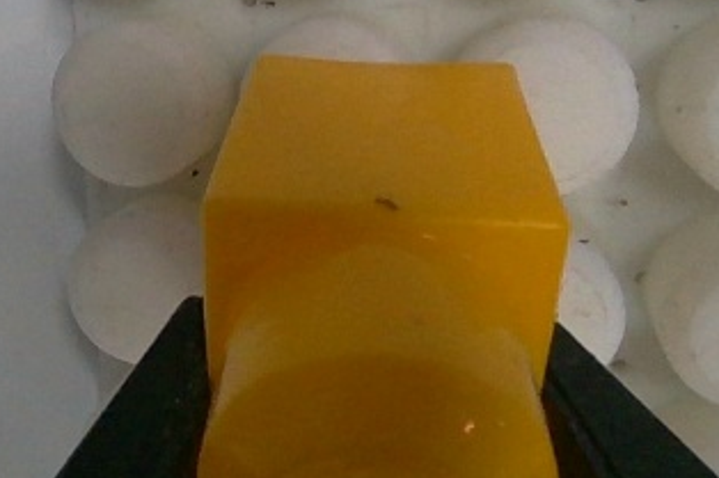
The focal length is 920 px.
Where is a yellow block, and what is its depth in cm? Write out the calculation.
Location: (385, 216)
Edge pixels: (209, 338), (548, 349)
Span in pixels = √((548 - 209)² + (349 - 338)²) = 339 px
Real span ≈ 3.0 cm
Distance = focal length × real span / span in pixels = 920 × 3.0 / 339 = 8.1 cm
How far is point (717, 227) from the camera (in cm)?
13.4
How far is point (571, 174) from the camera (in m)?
0.127
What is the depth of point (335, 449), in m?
0.066
